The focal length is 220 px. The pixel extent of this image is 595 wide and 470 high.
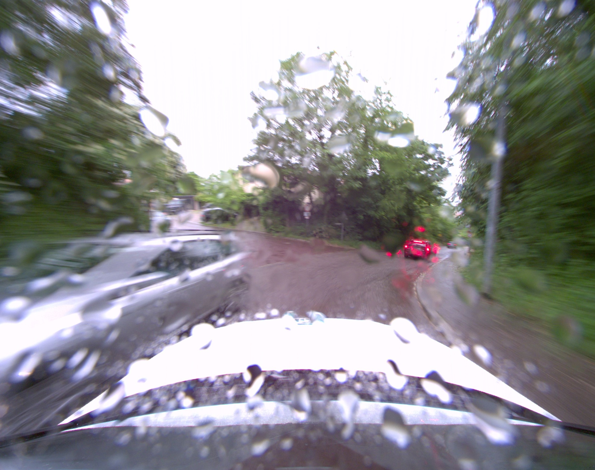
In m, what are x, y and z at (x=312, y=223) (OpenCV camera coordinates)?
(0.98, -0.91, 19.43)

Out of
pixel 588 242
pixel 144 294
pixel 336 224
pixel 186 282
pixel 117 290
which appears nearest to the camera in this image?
pixel 117 290

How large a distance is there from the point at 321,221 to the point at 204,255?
15.9 meters

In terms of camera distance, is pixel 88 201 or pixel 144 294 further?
pixel 88 201

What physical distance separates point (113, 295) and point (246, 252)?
267 cm

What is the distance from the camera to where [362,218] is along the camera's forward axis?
1883cm

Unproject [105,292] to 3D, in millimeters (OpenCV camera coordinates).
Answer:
(-1818, 536, 2060)

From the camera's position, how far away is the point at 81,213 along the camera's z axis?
25.6 ft

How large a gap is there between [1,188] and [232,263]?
7037 mm

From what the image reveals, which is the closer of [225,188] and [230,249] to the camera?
[230,249]

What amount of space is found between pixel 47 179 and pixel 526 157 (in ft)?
47.8

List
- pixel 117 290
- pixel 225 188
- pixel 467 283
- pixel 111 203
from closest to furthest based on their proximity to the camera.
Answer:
pixel 117 290 → pixel 467 283 → pixel 111 203 → pixel 225 188

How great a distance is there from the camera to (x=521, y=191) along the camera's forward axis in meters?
5.48

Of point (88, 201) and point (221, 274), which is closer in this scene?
point (221, 274)

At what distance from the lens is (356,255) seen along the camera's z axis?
14.1 m

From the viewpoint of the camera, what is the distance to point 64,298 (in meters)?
1.94

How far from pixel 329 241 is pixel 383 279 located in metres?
11.0

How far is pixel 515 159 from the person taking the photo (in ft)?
18.5

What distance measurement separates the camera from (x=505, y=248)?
20.8 feet

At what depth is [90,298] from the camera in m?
1.94

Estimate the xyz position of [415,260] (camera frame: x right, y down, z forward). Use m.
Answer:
(7.69, 1.81, 15.10)

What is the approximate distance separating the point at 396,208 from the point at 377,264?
7.76 metres

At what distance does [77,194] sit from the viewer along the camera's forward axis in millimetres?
8449
